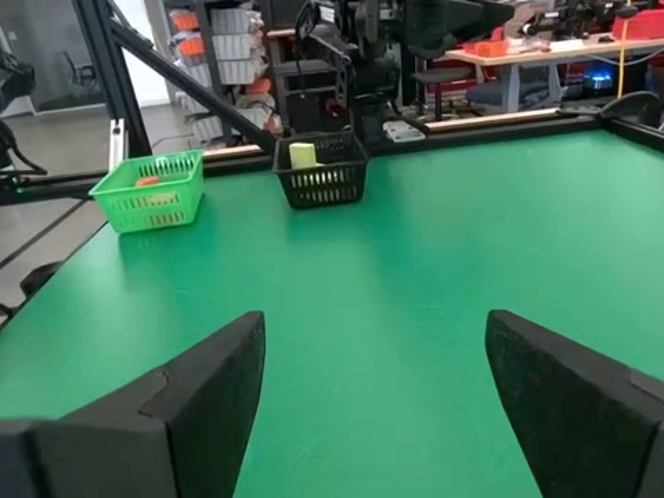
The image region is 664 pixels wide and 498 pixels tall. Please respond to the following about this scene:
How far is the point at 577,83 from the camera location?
11.927 feet

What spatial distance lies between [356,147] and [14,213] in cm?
344.8

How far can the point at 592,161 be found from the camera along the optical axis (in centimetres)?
56.4

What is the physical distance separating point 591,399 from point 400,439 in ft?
0.600

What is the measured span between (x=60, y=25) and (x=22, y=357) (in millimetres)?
5611

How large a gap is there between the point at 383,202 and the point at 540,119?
37.3cm

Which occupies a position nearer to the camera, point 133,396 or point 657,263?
point 133,396

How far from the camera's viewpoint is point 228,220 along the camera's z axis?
0.526 m

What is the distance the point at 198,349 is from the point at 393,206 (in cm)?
44.1

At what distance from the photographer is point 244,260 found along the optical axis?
431mm

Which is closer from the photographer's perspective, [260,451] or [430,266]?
[260,451]

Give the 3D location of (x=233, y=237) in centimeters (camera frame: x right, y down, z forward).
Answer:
(-10.6, -1.3, 48.2)

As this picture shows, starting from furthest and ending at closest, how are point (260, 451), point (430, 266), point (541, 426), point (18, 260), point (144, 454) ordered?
point (18, 260) → point (430, 266) → point (260, 451) → point (541, 426) → point (144, 454)

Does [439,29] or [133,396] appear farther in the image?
[439,29]

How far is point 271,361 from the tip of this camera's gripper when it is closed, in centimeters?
20.5

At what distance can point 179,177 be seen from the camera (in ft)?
1.998

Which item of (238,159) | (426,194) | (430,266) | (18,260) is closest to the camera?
(430,266)

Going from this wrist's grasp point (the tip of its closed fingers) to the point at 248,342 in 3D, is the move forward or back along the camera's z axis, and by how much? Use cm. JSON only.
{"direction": "back", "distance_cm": 2.1}

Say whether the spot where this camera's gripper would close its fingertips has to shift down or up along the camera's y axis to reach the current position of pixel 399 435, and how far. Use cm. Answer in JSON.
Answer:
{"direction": "down", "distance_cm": 8.0}

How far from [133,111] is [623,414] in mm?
696

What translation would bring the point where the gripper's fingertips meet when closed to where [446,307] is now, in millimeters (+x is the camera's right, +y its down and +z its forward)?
(74, 25, 222)

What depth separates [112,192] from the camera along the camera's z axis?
48.1 centimetres

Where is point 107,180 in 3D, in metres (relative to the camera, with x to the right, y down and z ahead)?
(-0.266, -0.081, 0.527)

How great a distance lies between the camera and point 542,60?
7.178 ft

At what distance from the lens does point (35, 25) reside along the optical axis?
4605 millimetres

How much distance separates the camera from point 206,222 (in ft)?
1.737

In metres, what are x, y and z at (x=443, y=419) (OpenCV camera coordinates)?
(0.061, 0.093, 0.242)
